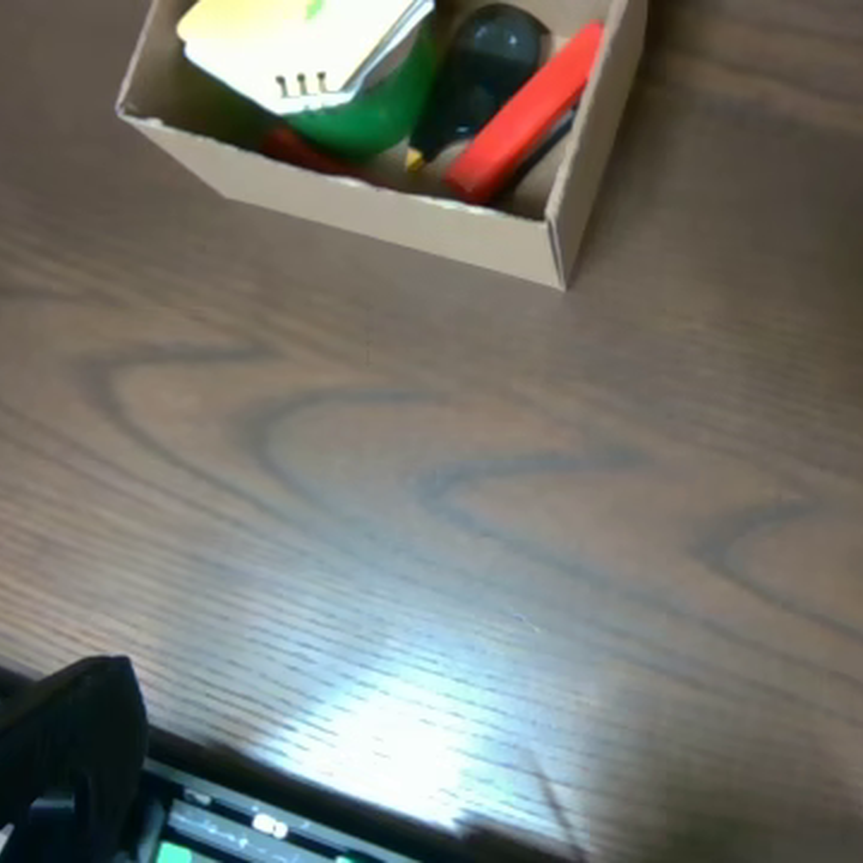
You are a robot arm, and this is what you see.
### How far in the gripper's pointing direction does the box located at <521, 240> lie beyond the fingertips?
Around 0.247 m.

